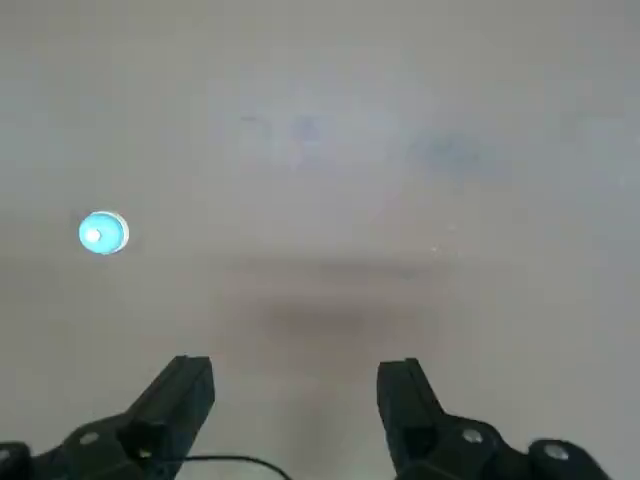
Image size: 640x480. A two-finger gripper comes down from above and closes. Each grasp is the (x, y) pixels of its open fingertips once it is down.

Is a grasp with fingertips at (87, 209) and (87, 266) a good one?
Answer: No

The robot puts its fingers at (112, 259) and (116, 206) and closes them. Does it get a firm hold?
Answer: Yes

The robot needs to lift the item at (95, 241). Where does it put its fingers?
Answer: [[98, 205], [114, 258]]

